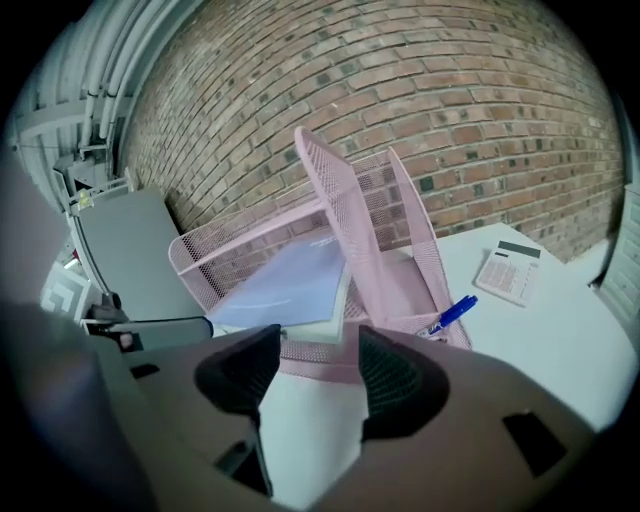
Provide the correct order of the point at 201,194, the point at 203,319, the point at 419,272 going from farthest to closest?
1. the point at 201,194
2. the point at 419,272
3. the point at 203,319

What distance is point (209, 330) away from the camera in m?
0.125

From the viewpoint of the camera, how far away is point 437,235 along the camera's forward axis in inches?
16.34

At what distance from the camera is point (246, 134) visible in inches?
16.66

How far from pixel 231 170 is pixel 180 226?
613mm

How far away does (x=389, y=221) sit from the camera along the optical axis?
444mm

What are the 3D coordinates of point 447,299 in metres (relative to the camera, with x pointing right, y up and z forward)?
(0.158, -0.057, 0.149)

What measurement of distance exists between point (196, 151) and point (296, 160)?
51.9 centimetres

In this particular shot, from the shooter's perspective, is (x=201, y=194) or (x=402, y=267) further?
(x=201, y=194)

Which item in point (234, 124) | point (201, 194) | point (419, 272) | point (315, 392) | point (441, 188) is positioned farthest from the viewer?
point (201, 194)

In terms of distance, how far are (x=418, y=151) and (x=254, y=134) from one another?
20.63 inches

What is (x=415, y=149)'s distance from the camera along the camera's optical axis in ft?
1.078

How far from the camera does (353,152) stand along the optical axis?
383mm

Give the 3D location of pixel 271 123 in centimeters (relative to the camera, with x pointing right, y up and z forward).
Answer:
(-15.7, 42.4, 39.0)

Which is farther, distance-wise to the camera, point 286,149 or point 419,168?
point 286,149

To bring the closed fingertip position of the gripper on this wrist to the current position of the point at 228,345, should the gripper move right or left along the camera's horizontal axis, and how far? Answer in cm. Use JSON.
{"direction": "left", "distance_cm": 3.4}

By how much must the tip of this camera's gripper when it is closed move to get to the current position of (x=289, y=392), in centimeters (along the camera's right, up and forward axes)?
(-4.4, -18.2, 9.2)

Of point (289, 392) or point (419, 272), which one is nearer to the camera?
point (289, 392)

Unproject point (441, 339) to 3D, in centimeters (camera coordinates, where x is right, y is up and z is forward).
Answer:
(14.9, -10.5, 13.9)

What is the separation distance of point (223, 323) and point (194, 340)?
0.036 meters

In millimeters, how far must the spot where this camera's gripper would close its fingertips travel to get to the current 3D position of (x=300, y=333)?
15

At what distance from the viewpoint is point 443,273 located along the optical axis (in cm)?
15.7

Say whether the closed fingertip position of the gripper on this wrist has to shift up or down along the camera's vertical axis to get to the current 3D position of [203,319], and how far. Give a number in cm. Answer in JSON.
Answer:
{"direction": "down", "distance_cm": 1.9}

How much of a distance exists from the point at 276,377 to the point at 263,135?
2.182 feet

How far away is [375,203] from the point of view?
1.414 feet

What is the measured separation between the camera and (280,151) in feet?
1.417

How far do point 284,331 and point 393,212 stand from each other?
1.469 feet
